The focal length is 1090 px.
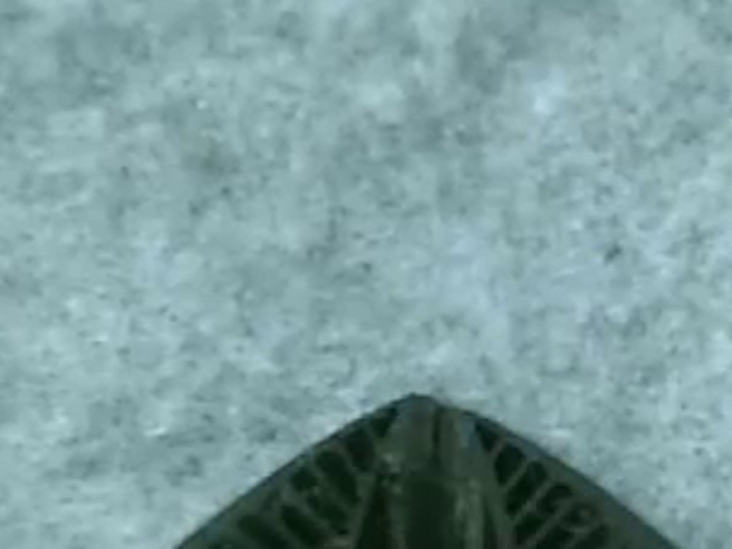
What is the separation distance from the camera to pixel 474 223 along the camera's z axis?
10.7 cm

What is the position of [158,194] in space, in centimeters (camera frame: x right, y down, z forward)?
(-2.1, -0.8, 11.3)

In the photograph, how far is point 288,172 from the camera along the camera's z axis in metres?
0.11

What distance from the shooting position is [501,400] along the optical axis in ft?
0.37

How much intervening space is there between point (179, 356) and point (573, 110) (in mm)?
48

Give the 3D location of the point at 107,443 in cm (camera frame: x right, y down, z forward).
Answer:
(-2.7, 1.8, 12.2)

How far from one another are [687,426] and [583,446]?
11mm

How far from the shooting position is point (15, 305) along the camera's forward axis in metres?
0.12

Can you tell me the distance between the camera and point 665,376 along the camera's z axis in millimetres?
108

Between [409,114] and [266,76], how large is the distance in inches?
0.56

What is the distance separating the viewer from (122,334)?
118 mm

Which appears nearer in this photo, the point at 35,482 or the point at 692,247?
the point at 692,247

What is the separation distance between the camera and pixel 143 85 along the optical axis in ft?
0.36

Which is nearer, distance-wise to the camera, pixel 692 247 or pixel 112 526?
pixel 692 247

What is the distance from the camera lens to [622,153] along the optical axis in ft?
0.34

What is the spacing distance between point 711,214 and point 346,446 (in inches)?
1.67

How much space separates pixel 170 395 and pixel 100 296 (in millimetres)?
13

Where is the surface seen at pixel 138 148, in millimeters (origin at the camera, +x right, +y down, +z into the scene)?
(-22, -13, 112)

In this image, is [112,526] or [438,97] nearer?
[438,97]

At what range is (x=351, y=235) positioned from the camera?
0.362ft
